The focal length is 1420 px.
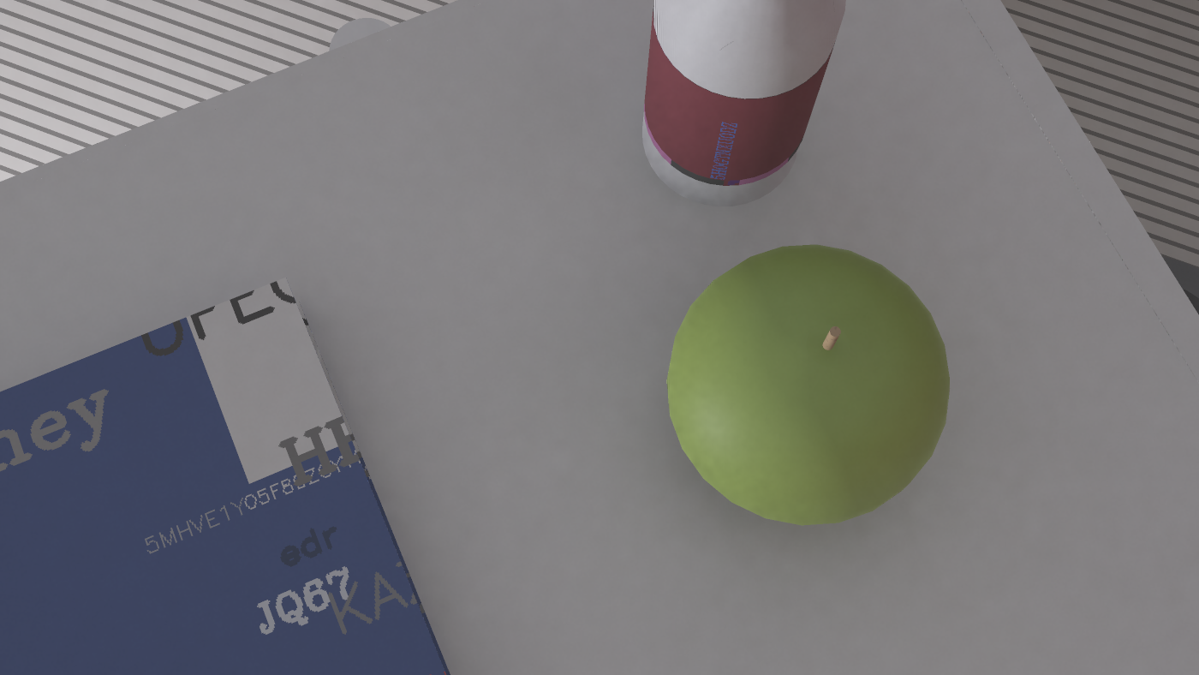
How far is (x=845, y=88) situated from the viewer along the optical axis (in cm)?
42.8

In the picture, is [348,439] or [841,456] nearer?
[841,456]

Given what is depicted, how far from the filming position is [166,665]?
35.3cm

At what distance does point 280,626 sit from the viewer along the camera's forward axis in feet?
1.170

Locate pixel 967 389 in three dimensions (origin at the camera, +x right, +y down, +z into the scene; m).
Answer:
(0.104, 0.015, 0.399)

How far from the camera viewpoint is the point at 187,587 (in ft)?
1.179

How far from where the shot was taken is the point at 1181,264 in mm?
851

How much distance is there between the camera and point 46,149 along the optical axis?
0.917 metres

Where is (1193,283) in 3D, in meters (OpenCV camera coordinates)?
(0.355, -0.032, 0.848)

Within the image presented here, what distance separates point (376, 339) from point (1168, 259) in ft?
1.995

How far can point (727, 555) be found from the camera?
0.384 metres

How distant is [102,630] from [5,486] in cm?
4.7

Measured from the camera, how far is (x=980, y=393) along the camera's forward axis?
39.9 cm

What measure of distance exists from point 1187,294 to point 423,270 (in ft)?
1.959

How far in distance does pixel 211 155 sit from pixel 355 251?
0.176ft

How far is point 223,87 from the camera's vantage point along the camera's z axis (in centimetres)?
93.3

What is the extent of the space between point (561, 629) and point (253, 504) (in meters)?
0.087

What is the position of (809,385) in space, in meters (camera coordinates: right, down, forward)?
(0.049, 0.011, 0.331)

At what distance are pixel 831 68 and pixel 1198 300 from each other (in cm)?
50.9

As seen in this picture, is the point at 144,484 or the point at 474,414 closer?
the point at 144,484

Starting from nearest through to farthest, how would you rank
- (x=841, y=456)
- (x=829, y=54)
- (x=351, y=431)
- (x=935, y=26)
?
(x=841, y=456) → (x=829, y=54) → (x=351, y=431) → (x=935, y=26)

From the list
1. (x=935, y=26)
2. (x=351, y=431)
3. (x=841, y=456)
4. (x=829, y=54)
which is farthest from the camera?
(x=935, y=26)
